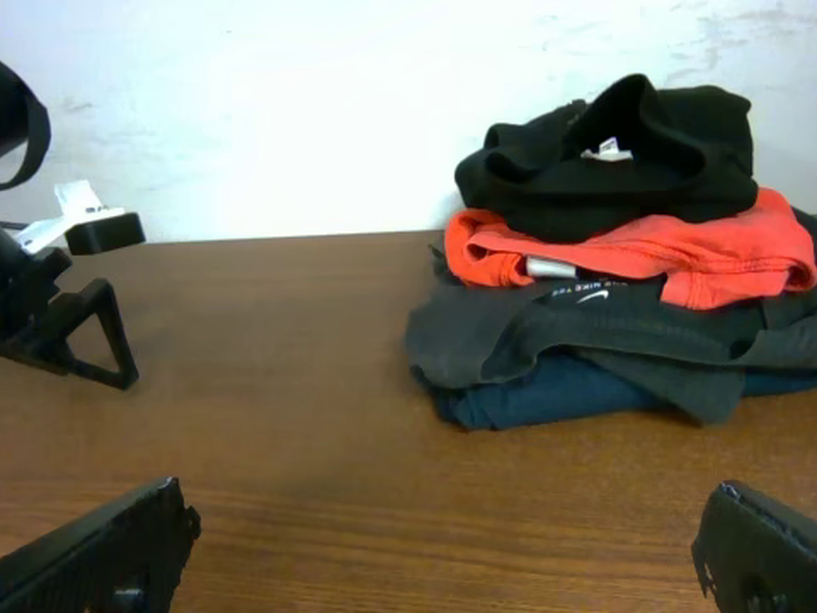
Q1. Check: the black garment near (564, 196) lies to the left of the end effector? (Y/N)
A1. N

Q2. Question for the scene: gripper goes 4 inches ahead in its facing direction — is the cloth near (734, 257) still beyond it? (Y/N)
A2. Y

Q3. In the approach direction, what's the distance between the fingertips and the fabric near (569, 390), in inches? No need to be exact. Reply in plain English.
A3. In the pointing direction, the distance still to close between the jaws and the fabric near (569, 390) is 8 inches.

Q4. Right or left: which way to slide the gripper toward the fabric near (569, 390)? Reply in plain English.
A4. To bring the tool in line with the fabric near (569, 390), nudge it right.

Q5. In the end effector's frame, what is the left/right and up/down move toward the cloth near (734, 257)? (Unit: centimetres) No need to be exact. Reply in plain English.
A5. In the gripper frame, pointing the fingers straight at the cloth near (734, 257) calls for a shift of 16 centimetres right and 3 centimetres down.

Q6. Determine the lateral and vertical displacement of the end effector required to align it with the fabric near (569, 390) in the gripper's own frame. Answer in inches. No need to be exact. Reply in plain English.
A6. To center the fabric near (569, 390) on the tool axis, the gripper moves 3 inches right and 4 inches down.

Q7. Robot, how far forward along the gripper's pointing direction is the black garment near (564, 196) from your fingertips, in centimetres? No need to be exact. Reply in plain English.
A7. Projected onto the approach axis, the distance from the fingertips to the black garment near (564, 196) comes to 27 centimetres.

